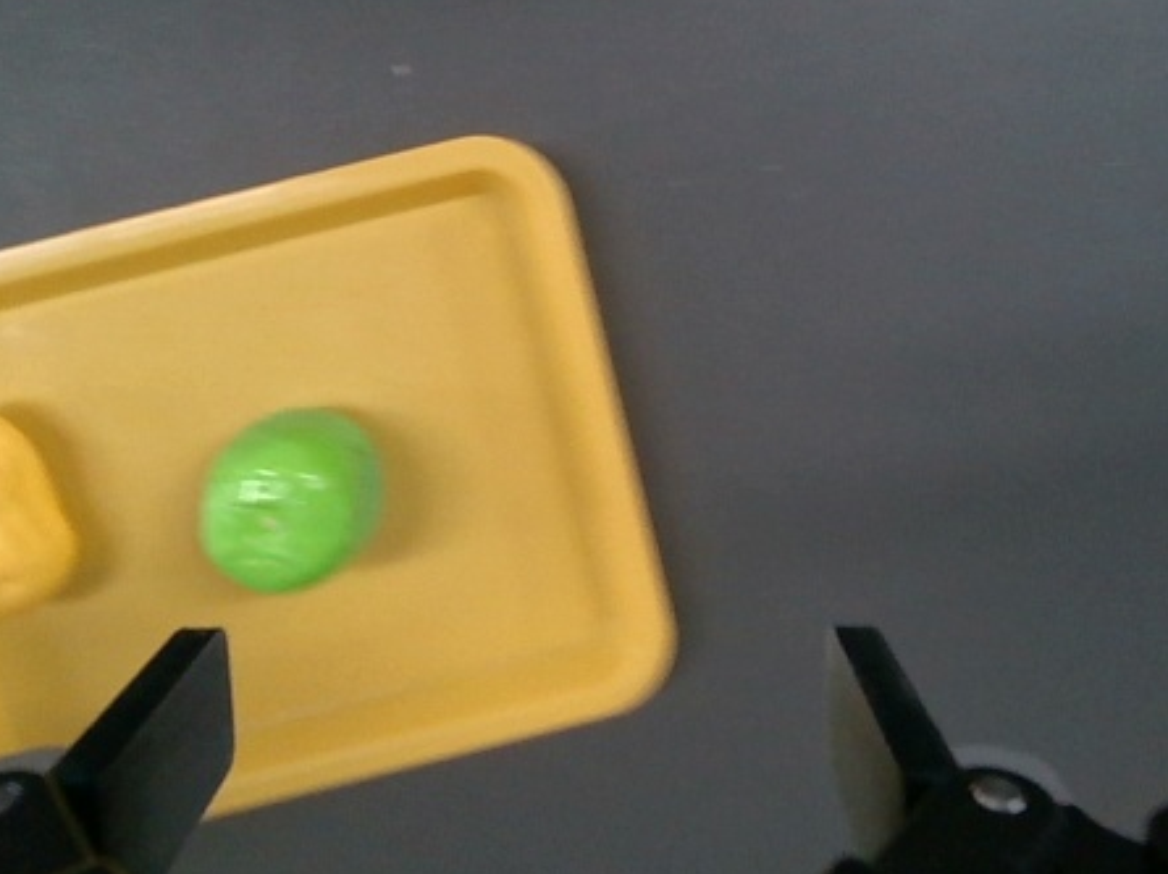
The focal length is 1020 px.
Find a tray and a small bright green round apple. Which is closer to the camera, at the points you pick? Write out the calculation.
Tray: at (402, 290), depth ≈ 46.1 cm
Small bright green round apple: at (292, 497), depth ≈ 40.9 cm
Comparison: 40.9 < 46.1
Closer: small bright green round apple
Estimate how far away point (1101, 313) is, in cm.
48.0
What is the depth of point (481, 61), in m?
0.455
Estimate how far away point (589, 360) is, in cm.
44.1
